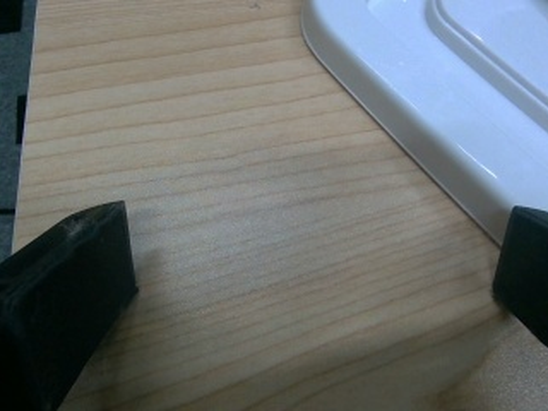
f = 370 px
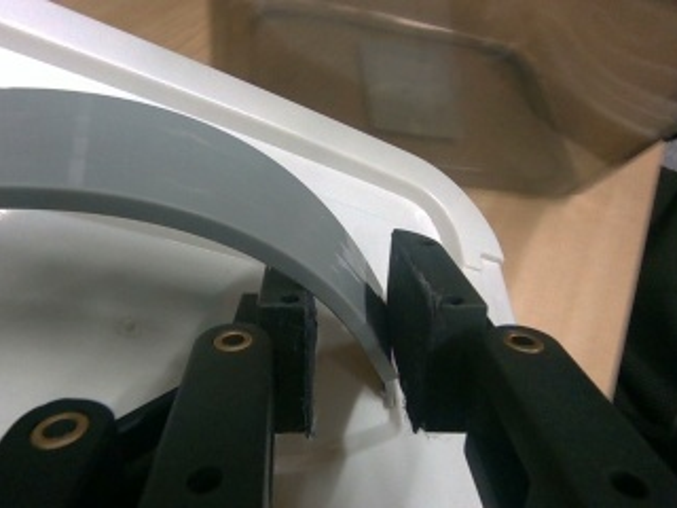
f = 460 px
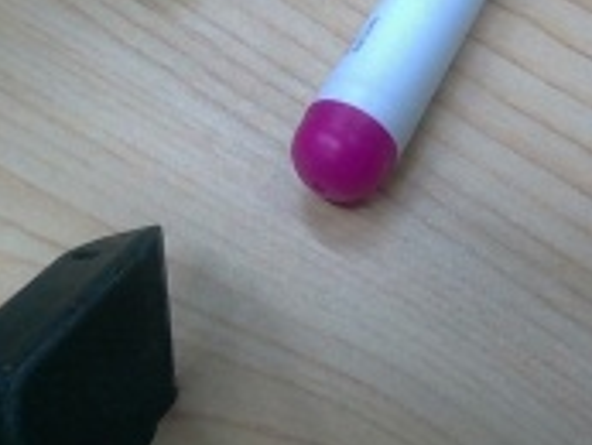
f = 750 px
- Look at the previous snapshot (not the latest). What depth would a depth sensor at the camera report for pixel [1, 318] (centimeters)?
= 9
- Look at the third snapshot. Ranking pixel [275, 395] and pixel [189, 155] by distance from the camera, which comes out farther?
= pixel [189, 155]
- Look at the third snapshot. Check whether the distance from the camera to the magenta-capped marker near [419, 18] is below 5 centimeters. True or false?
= False
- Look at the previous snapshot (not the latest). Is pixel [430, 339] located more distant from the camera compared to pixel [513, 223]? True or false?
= False
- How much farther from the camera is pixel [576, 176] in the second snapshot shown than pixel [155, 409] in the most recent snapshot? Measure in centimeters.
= 13
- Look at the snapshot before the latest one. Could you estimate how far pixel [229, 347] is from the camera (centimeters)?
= 7
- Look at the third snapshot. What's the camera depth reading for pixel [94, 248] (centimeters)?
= 9
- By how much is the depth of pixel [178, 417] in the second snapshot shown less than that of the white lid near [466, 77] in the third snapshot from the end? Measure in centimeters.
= 6
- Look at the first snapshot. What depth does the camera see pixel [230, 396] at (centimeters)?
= 9
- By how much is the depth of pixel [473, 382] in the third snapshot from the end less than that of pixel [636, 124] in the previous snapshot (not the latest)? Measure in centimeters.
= 11
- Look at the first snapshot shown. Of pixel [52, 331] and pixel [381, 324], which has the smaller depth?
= pixel [52, 331]
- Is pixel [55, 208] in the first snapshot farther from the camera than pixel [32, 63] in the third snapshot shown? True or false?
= False
